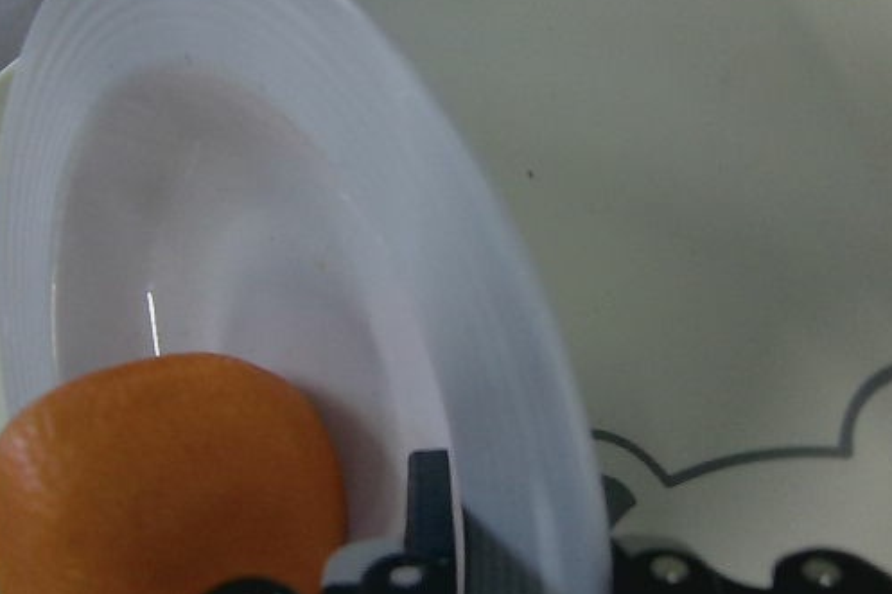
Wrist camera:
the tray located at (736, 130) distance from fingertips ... 3.4 in.
